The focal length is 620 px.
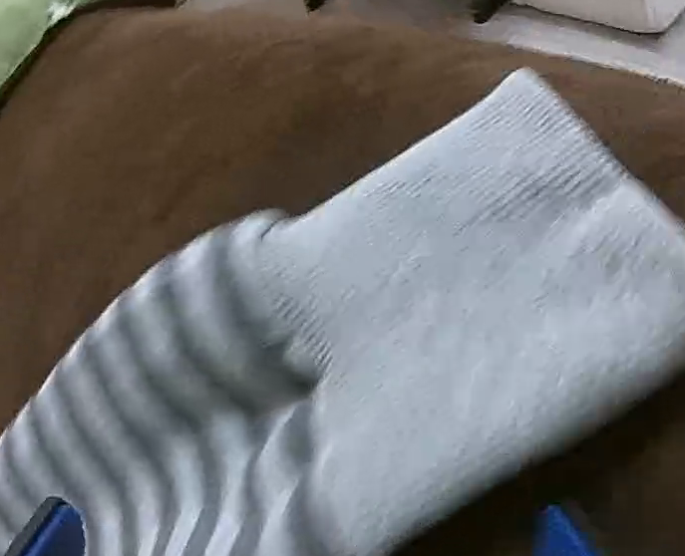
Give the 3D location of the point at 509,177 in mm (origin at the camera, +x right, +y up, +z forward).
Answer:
(34, 21, 122)

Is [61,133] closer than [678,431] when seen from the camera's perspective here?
No

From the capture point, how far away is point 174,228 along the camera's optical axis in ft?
0.81

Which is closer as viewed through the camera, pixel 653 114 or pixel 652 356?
pixel 652 356

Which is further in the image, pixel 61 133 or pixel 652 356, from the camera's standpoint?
pixel 61 133

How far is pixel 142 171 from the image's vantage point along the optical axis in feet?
0.98

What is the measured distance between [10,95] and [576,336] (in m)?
0.81

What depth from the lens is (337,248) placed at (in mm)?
140

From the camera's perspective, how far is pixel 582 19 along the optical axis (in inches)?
33.14

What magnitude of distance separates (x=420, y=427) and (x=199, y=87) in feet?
0.85

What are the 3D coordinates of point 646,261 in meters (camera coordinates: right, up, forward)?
(0.052, 0.004, 0.096)

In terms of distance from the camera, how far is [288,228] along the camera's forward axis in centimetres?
15.0

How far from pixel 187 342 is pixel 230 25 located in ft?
0.90

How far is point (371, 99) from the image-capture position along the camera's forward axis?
219mm

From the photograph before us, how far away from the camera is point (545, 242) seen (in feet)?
0.36

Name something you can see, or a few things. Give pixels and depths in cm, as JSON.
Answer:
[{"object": "sleeve", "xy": [310, 390], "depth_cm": 14.0}]

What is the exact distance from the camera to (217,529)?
0.13 m

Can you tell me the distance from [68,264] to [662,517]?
29.4 centimetres
